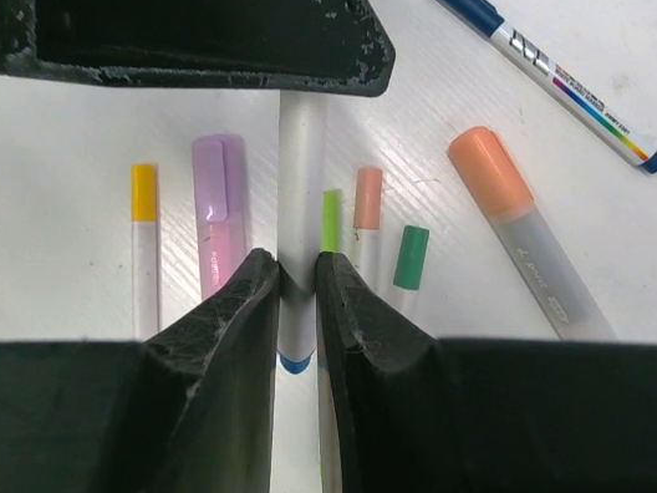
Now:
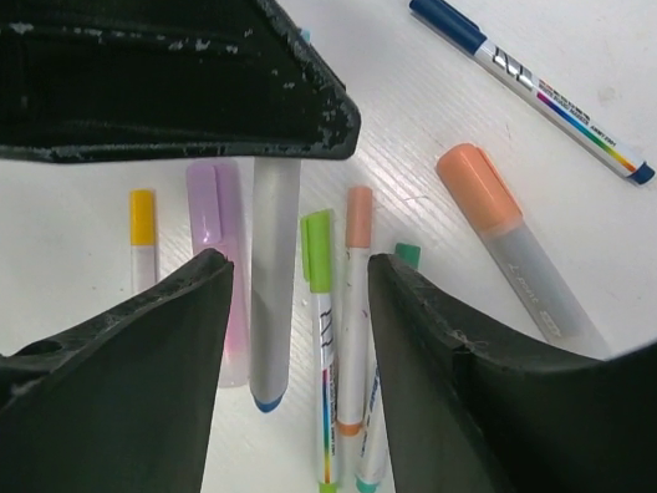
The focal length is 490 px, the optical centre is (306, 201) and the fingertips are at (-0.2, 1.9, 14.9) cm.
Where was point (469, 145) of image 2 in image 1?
[483, 128]
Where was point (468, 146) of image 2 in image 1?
[482, 129]
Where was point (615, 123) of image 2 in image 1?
[629, 111]
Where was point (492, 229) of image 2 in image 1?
[503, 214]
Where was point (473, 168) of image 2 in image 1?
[487, 152]
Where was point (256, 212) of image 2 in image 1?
[283, 170]
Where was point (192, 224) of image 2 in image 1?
[196, 200]
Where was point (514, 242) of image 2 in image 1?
[525, 227]
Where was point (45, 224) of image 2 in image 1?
[42, 196]
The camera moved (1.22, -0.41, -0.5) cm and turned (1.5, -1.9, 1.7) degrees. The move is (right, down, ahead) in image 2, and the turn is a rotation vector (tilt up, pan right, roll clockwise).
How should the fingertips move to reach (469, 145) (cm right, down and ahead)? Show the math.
In image 1: (483, 128)
Lens distortion: small
With the camera's turn undone = (483, 128) rotated by (-1.5, 1.9, -1.7) degrees = (499, 135)
Disparity in x = 499 - 469 = 30 px
Pixels from centre = 499 - 306 = 193 px
Depth = (focal length * move right - pixels from centre * move ahead) / disparity = (490 * 1.22 - 193 * (-0.5)) / 30 = (597.8 - (-96.5)) / 30 = 694.3 / 30 = 23.1 cm
Right of the camera = (x - centre x) * depth / focal length = (469 - 306) * 23.1 / 490 = 7.7 cm
Down from the camera = (y - centre y) * depth / focal length = (145 - 201) * 23.1 / 490 = -2.6 cm
From the fingertips = (right, down, depth) - fingertips = (7.7, -2.6, 23.1) - (-0.2, 1.9, 14.9) = (7.9, -4.5, 8.2) cm
If I closed now, would that point be between the fingertips? no
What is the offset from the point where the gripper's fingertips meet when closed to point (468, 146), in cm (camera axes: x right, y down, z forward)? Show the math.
In image 1: (482, 129)
Lens distortion: small
With the camera's turn undone = (482, 129) rotated by (-1.5, 1.9, -1.7) degrees = (498, 136)
Disparity in x = 498 - 468 = 30 px
Pixels from centre = 498 - 306 = 192 px
Depth = (focal length * move right - pixels from centre * move ahead) / disparity = (490 * 1.22 - 192 * (-0.5)) / 30 = (597.8 - (-96)) / 30 = 693.8 / 30 = 23.1 cm
Right of the camera = (x - centre x) * depth / focal length = (468 - 306) * 23.1 / 490 = 7.6 cm
Down from the camera = (y - centre y) * depth / focal length = (146 - 201) * 23.1 / 490 = -2.6 cm
From the fingertips = (right, down, depth) - fingertips = (7.6, -2.6, 23.1) - (-0.2, 1.9, 14.9) = (7.8, -4.5, 8.2) cm
If I closed now, would that point be between the fingertips? no
